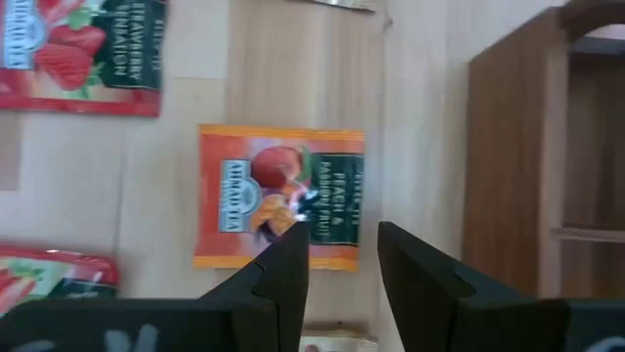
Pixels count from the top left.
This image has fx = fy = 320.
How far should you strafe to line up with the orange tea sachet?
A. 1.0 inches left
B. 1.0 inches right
A
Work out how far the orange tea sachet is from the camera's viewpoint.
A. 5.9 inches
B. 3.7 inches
A
